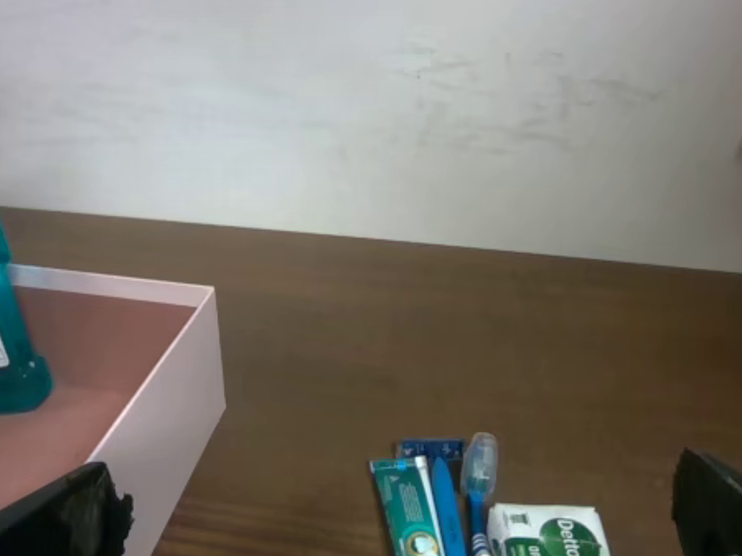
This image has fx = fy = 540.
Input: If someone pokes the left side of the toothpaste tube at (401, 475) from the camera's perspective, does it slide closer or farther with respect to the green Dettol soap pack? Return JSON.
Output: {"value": "closer"}
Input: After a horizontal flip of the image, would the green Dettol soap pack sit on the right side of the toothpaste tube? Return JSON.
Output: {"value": "no"}
